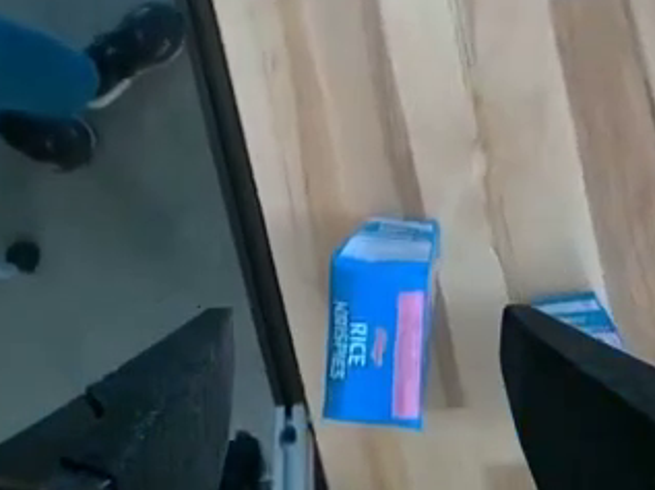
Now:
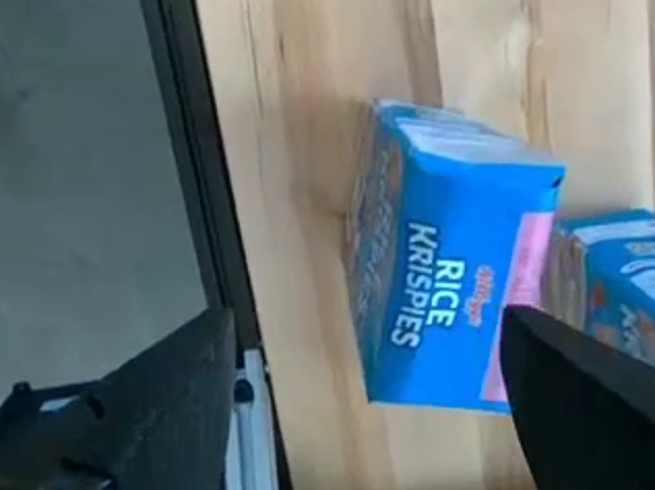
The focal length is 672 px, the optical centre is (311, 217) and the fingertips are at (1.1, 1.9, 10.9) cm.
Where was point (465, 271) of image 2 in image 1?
[368, 329]
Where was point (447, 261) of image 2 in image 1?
[356, 323]
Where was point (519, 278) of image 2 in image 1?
[404, 333]
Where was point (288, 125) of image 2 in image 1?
[314, 237]
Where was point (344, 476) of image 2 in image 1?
out of view
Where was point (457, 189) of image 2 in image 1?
[358, 277]
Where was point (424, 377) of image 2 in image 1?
[352, 400]
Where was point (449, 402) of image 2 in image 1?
[372, 419]
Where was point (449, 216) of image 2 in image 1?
[354, 294]
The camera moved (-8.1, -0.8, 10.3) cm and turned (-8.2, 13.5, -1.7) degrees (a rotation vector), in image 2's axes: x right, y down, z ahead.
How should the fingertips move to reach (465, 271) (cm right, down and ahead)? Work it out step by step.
In image 1: (368, 329)
Lens distortion: small
Corrected for the turn = (368, 329) rotated by (8.2, -13.5, 1.7) degrees = (207, 231)
Shift in x = 207 − 465 = -258 px
Pixels from centre = 207 − 311 = -104 px
Depth = (focal length × move right − pixels from centre × move ahead) ÷ shift = (672 × (-8.1) − (-104) × 10.3) ÷ (-258) = (-5443.2 − (-1071.2)) ÷ (-258) = -4372 ÷ (-258) = 16.9 cm
Right of the camera = (x − centre x) × depth ÷ focal length = (465 − 311) × 16.9 ÷ 672 = 3.9 cm
Down from the camera = (y − centre y) × depth ÷ focal length = (271 − 217) × 16.9 ÷ 672 = 1.4 cm
From the fingertips = (right, down, depth) − fingertips = (3.9, 1.4, 16.9) − (1.1, 1.9, 10.9) = (2.8, -0.5, 6.0) cm
Is that point where the fingertips would close? no
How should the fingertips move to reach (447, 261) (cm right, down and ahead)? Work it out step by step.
In image 1: (356, 323)
Lens distortion: small
Corrected for the turn = (356, 323) rotated by (8.2, -13.5, 1.7) degrees = (195, 225)
Shift in x = 195 − 447 = -252 px
Pixels from centre = 195 − 311 = -116 px
Depth = (focal length × move right − pixels from centre × move ahead) ÷ shift = (672 × (-8.1) − (-116) × 10.3) ÷ (-252) = (-5443.2 − (-1194.8)) ÷ (-252) = -4248.4 ÷ (-252) = 16.9 cm
Right of the camera = (x − centre x) × depth ÷ focal length = (447 − 311) × 16.9 ÷ 672 = 3.4 cm
Down from the camera = (y − centre y) × depth ÷ focal length = (261 − 217) × 16.9 ÷ 672 = 1.1 cm
From the fingertips = (right, down, depth) − fingertips = (3.4, 1.1, 16.9) − (1.1, 1.9, 10.9) = (2.3, -0.8, 6.0) cm
Is that point where the fingertips would close? no
